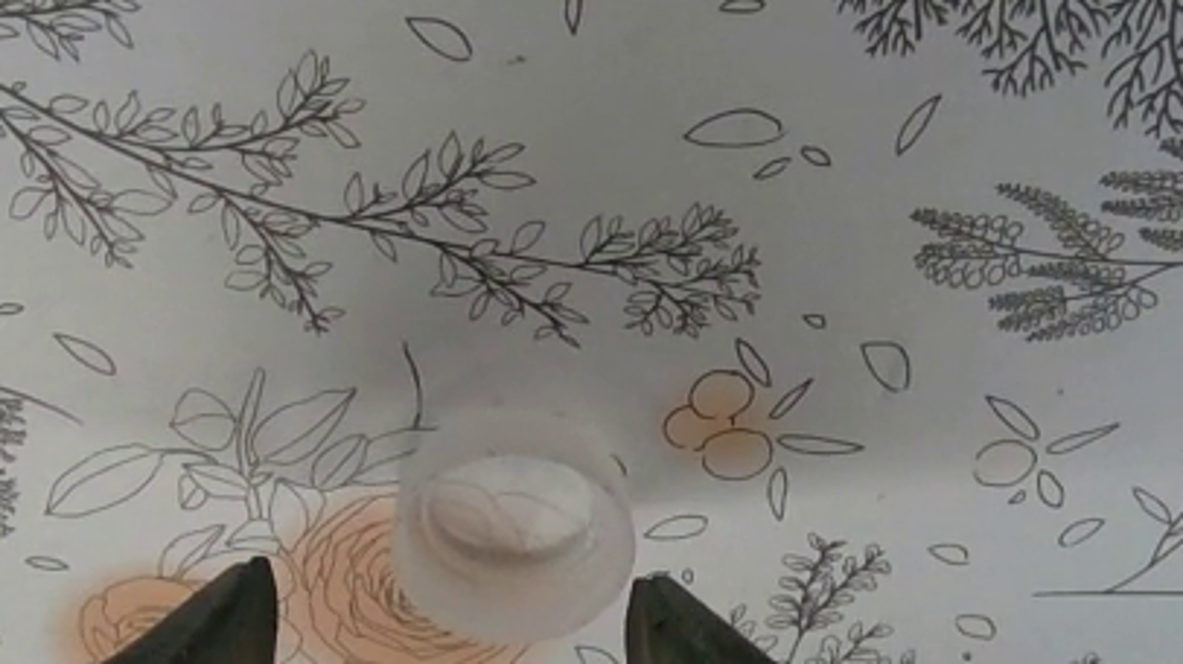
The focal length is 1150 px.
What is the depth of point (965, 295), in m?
0.145
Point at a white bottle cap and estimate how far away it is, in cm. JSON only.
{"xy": [511, 531], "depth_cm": 16.6}
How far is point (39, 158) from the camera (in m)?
0.139
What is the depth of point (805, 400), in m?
0.154
